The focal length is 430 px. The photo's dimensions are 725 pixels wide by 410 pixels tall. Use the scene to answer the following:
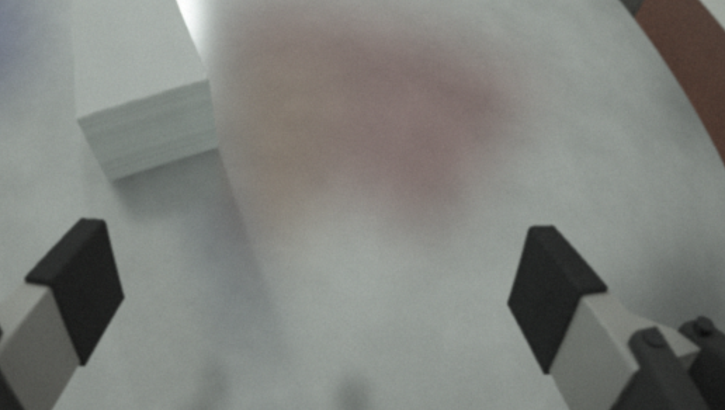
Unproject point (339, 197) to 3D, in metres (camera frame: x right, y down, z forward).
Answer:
(-0.014, -0.005, 0.253)

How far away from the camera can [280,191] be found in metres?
0.247

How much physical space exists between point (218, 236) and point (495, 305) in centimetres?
16.2

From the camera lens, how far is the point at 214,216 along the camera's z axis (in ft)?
0.757

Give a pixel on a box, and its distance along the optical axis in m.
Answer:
(138, 75), 0.197 m

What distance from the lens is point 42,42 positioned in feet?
0.898

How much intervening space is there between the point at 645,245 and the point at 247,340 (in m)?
0.290

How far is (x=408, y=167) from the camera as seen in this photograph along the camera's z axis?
274mm

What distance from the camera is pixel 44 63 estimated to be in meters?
0.263

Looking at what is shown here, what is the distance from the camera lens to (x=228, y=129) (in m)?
0.263

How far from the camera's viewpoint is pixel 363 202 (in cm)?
25.4

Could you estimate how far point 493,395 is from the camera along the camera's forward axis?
0.209 meters

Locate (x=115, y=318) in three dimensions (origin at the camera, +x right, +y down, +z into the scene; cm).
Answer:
(-12.6, 6.2, 19.0)

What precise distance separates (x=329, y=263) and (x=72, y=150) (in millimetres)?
183
